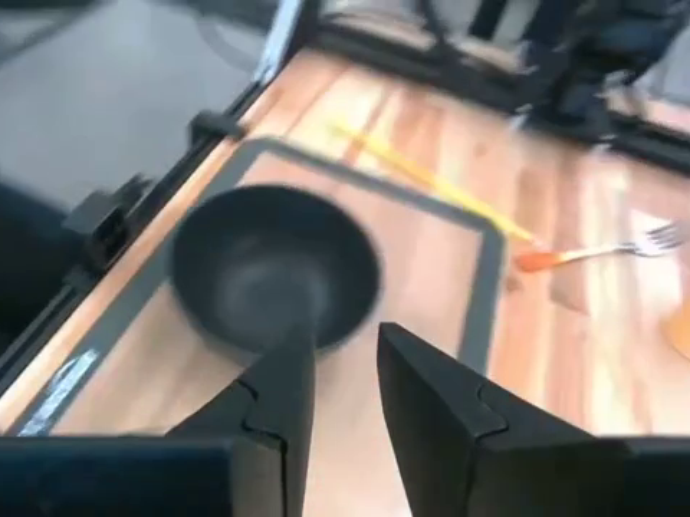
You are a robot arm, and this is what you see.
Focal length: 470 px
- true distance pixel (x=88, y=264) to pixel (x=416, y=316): 11 in
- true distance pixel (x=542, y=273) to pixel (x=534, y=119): 10 in
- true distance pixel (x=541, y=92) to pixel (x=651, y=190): 7 in
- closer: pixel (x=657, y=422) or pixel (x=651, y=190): pixel (x=657, y=422)
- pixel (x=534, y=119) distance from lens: 25 in
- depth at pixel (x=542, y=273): 19 in
